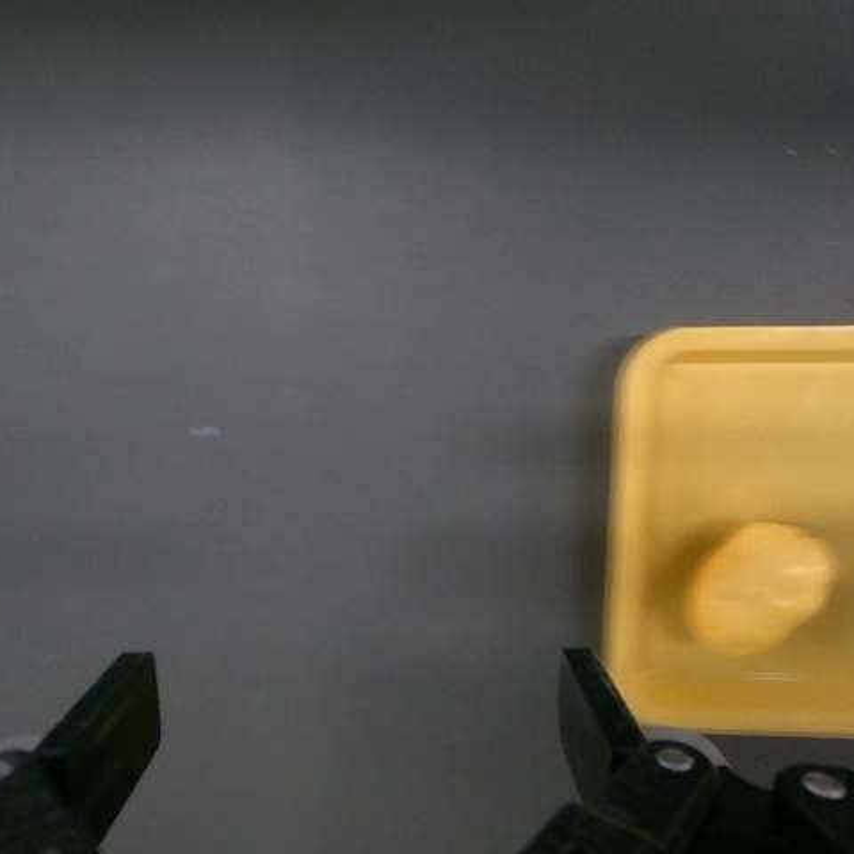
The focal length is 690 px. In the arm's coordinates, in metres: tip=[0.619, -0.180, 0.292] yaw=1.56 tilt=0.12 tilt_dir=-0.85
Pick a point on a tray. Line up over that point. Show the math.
Tray: at (790, 356)
Where the gripper would land: (427, 454)
Offset right in the picture ≈ 0.222 m
Offset up in the picture ≈ 0.061 m
Picture right, in the arm's axes = (cos(yaw), sin(yaw)) = (cos(1.56), sin(1.56)) = (0.011, 1.000)
Picture up, in the arm's axes = (-sin(yaw), cos(yaw)) = (-1.000, 0.011)
Move = offset right × picture right + offset up × picture up = 0.222 × (0.011, 1.000) + 0.061 × (-1.000, 0.011) = (-0.059, 0.223) m
Goal = tip + move = (0.619, -0.180) + (-0.059, 0.223) = (0.560, 0.043) m
Length of the move = √((-0.059)² + 0.223²) = 0.231 m
Lined up before moving (within 0.02 m)? 0.231 ≥ 0.02, so no
